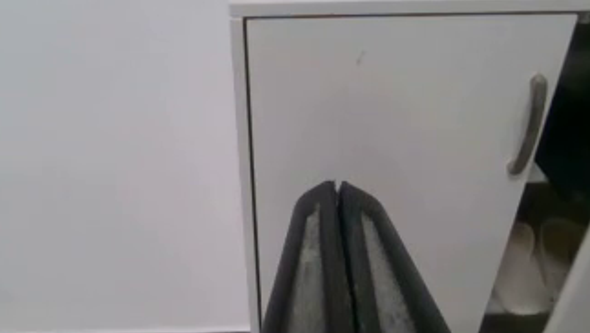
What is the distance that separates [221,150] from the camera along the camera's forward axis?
30.21 inches

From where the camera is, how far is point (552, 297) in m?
0.69

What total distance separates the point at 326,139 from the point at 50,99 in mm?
411

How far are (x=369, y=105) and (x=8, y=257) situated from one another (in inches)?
25.60

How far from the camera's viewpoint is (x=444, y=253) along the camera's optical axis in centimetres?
53.9

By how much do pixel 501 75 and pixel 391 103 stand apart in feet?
0.26

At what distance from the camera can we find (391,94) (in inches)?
17.22

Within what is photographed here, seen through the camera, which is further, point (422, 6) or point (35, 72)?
point (35, 72)

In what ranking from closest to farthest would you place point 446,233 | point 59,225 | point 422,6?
point 422,6 → point 446,233 → point 59,225

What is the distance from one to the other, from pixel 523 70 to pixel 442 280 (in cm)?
21.7

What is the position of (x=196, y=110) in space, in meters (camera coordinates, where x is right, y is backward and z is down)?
(-0.120, -0.732, -0.066)

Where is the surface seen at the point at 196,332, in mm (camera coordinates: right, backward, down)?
(-164, -968, 274)

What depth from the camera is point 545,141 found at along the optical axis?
0.60 meters

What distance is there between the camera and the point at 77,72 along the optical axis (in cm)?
69.8

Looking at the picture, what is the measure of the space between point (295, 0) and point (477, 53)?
0.13 metres

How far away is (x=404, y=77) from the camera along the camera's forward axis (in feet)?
1.41

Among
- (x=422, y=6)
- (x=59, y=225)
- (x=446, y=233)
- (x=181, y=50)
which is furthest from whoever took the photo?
(x=59, y=225)

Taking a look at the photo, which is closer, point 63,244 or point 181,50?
point 181,50

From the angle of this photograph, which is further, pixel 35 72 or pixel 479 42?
pixel 35 72

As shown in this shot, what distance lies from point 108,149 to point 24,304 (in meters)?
0.34

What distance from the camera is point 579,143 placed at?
596 millimetres

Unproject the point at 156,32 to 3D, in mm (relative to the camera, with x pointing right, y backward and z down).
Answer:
(-153, -675, -146)

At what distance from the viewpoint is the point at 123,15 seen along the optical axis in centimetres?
66.4
